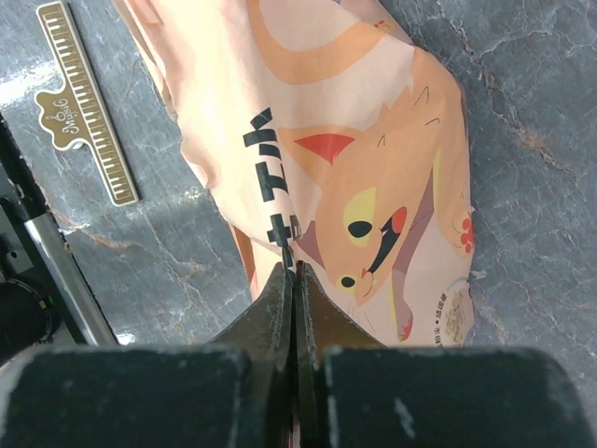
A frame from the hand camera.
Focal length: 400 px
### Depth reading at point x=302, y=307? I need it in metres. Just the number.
0.100

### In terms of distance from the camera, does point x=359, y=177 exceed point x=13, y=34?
no

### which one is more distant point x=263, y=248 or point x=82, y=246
point x=82, y=246

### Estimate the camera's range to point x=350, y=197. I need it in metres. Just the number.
0.156

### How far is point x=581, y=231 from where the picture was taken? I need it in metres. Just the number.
0.261

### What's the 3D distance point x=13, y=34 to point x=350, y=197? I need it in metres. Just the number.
0.306

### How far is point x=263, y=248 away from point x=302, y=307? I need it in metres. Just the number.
0.039

